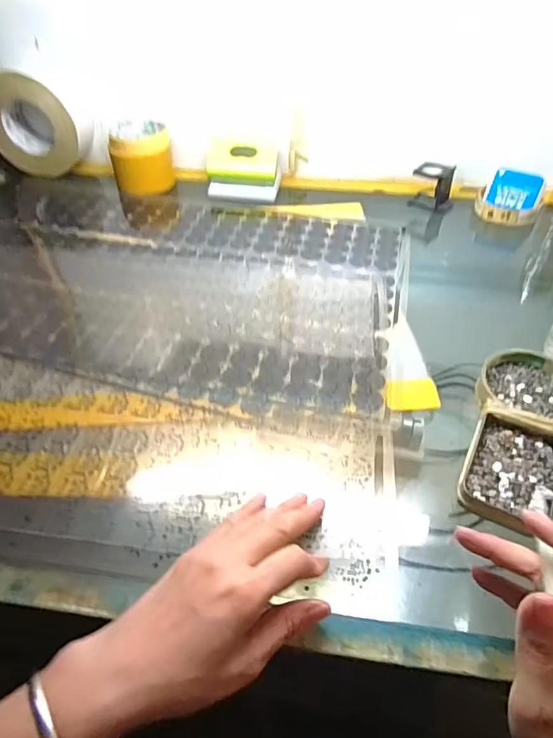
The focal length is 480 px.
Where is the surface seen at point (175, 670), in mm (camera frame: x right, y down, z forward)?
(-51, 152, 239)

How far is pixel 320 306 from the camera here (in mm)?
508

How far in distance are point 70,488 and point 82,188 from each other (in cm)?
55.3

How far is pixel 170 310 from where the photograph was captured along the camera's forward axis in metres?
0.505

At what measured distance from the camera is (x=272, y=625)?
0.269 m

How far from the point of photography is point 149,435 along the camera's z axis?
387 millimetres

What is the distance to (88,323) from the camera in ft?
1.587

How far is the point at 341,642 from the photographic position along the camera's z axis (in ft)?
0.942

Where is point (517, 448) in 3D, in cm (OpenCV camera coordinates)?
(18.7, 6.2, 36.8)

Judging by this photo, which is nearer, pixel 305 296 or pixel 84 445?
pixel 84 445

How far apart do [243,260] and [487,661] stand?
0.449 meters

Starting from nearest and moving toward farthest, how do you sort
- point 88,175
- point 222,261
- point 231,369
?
1. point 231,369
2. point 222,261
3. point 88,175

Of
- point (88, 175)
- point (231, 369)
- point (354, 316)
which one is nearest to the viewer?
point (231, 369)

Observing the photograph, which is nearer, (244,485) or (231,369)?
(244,485)

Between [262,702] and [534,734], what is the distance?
40.7cm

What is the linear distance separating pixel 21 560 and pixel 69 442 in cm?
9.4

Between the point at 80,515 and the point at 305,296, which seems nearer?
the point at 80,515

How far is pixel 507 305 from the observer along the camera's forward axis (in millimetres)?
810

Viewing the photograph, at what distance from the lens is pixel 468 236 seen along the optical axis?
718 millimetres

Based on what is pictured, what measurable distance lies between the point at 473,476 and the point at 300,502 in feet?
0.426

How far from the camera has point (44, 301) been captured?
512 millimetres

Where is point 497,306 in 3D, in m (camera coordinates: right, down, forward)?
(0.381, -0.107, 0.820)

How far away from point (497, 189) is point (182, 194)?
17.79 inches
